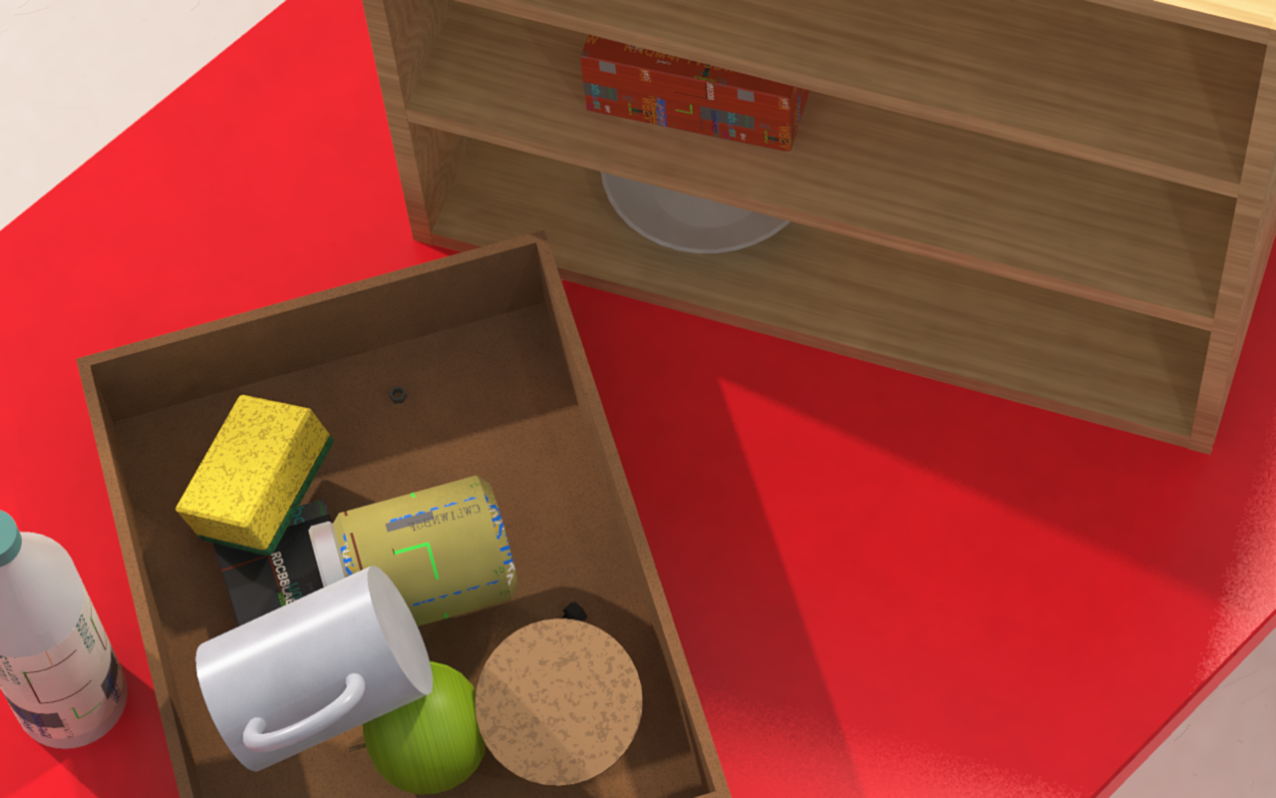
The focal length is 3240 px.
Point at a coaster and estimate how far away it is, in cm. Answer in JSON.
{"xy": [558, 702], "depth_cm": 187.1}
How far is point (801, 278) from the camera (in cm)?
206.6
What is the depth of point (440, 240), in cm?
210.3
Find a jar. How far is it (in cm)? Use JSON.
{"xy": [426, 549], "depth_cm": 188.8}
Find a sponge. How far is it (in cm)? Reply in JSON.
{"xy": [255, 475], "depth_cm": 194.4}
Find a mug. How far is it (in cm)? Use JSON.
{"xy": [313, 668], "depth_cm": 181.0}
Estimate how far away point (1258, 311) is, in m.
2.05
